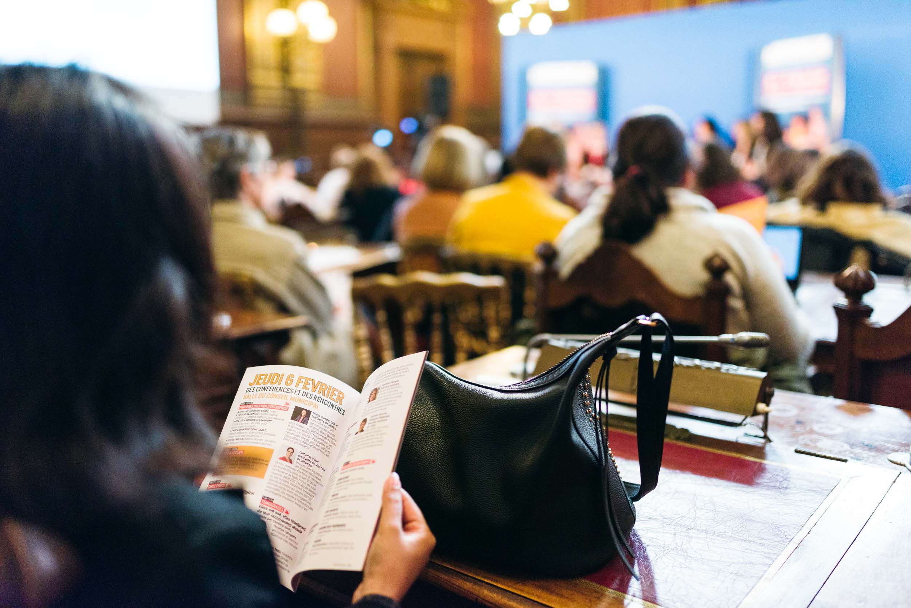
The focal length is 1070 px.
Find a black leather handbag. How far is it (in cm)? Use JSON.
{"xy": [534, 462], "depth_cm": 127.1}
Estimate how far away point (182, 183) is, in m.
1.054
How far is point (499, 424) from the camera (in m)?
1.322
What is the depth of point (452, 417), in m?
1.360
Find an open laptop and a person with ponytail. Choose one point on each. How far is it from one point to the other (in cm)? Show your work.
Open laptop: pixel (786, 250), depth: about 262.0 cm
Person with ponytail: pixel (689, 241), depth: about 241.1 cm
Gap in the image plane: about 28.3 cm
Depth gap = 262.0 - 241.1 = 20.9 cm
Distance = sqrt(gap in the image plane^2 + depth gap^2) = sqrt(28.3^2 + 20.9^2) = 35.2 cm
